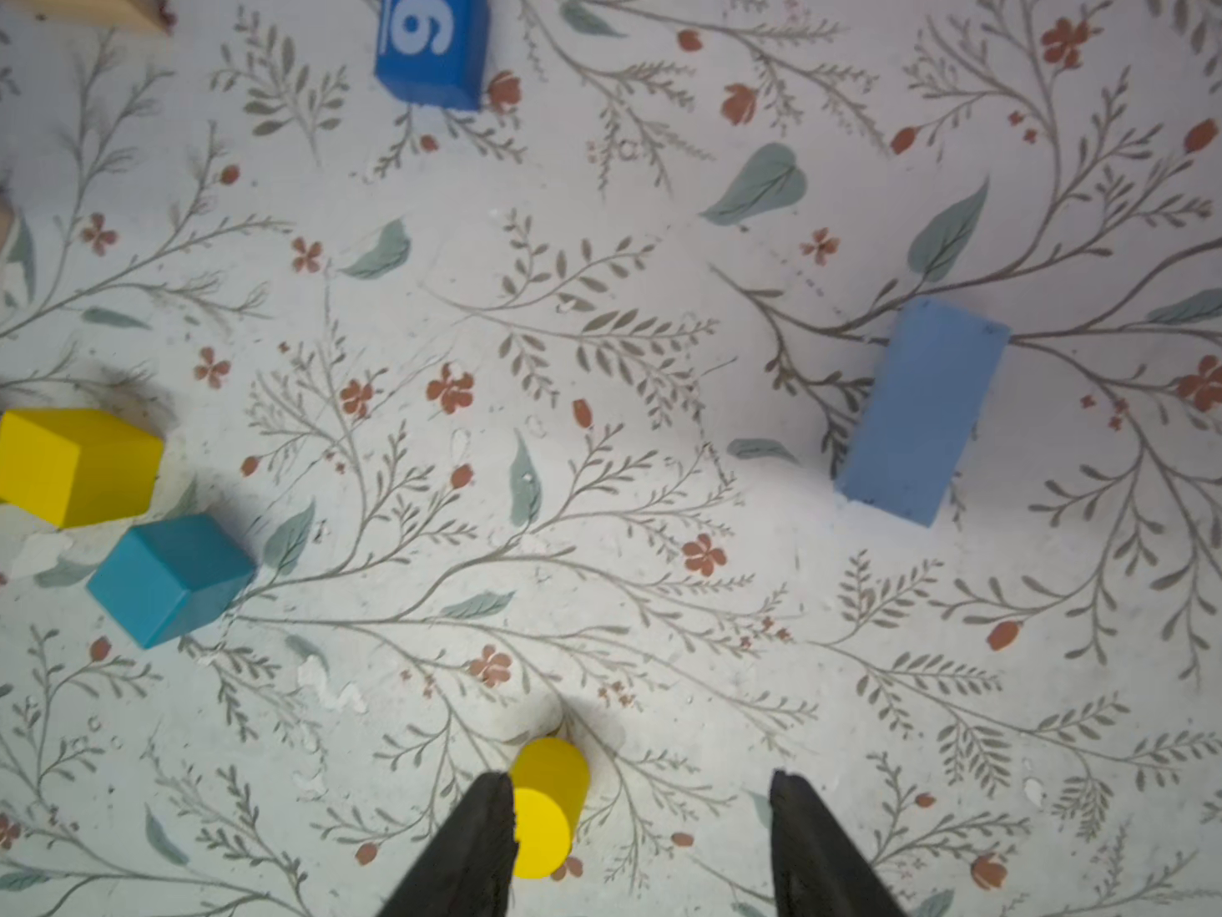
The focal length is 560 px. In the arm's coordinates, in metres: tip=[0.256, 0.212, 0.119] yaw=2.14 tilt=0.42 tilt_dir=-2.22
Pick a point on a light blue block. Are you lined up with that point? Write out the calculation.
Light blue block: at (944, 349)
Where the gripper would land: (679, 615)
Gap right in the picture ≈ 0.079 m
Gap up in the picture ≈ 0.083 m
Picture right, in the arm's axes = (cos(yaw), sin(yaw)) = (cos(2.14), sin(2.14)) = (-0.539, 0.842)
Picture up, in the arm's axes = (-sin(yaw), cos(yaw)) = (-0.842, -0.539)
Move = gap right * picture right + gap up * picture up = 0.079 * (-0.539, 0.842) + 0.083 * (-0.842, -0.539) = (-0.112, 0.022) m
New position = tip + move = (0.256, 0.212) + (-0.112, 0.022) = (0.144, 0.234) m
Length of the move = sqrt((-0.112)^2 + 0.022^2) = 0.114 m
Lined up (within 0.02 m)? 0.114 >= 0.02, so no
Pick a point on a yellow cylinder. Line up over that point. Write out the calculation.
Yellow cylinder: at (549, 770)
Where the gripper would land: (679, 615)
Gap right in the picture ≈ -0.043 m
Gap up in the picture ≈ -0.047 m
Picture right, in the arm's axes = (cos(yaw), sin(yaw)) = (cos(2.14), sin(2.14)) = (-0.539, 0.842)
Picture up, in the arm's axes = (-sin(yaw), cos(yaw)) = (-0.842, -0.539)
Move = gap right * picture right + gap up * picture up = -0.043 * (-0.539, 0.842) + (-0.047) * (-0.842, -0.539) = (0.063, -0.011) m
New position = tip + move = (0.256, 0.212) + (0.063, -0.011) = (0.319, 0.201) m
Length of the move = sqrt(0.063^2 + (-0.011)^2) = 0.064 m
Already lined up (within 0.02 m)? 0.064 >= 0.02, so no
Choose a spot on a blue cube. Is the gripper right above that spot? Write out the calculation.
Blue cube: at (176, 569)
Where the gripper would land: (679, 615)
Gap right in the picture ≈ -0.168 m
Gap up in the picture ≈ 0.017 m
Picture right, in the arm's axes = (cos(yaw), sin(yaw)) = (cos(2.14), sin(2.14)) = (-0.539, 0.842)
Picture up, in the arm's axes = (-sin(yaw), cos(yaw)) = (-0.842, -0.539)
Move = gap right * picture right + gap up * picture up = -0.168 * (-0.539, 0.842) + 0.017 * (-0.842, -0.539) = (0.076, -0.151) m
New position = tip + move = (0.256, 0.212) + (0.076, -0.151) = (0.332, 0.061) m
Length of the move = sqrt(0.076^2 + (-0.151)^2) = 0.169 m
Lined up (within 0.02 m)? 0.169 >= 0.02, so no
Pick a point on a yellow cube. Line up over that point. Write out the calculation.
Yellow cube: at (76, 464)
Where the gripper would land: (679, 615)
Gap right in the picture ≈ -0.199 m
Gap up in the picture ≈ 0.051 m
Picture right, in the arm's axes = (cos(yaw), sin(yaw)) = (cos(2.14), sin(2.14)) = (-0.539, 0.842)
Picture up, in the arm's axes = (-sin(yaw), cos(yaw)) = (-0.842, -0.539)
Move = gap right * picture right + gap up * picture up = -0.199 * (-0.539, 0.842) + 0.051 * (-0.842, -0.539) = (0.064, -0.195) m
New position = tip + move = (0.256, 0.212) + (0.064, -0.195) = (0.320, 0.017) m
Length of the move = sqrt(0.064^2 + (-0.195)^2) = 0.205 m
Already lined up (within 0.02 m)? 0.205 >= 0.02, so no
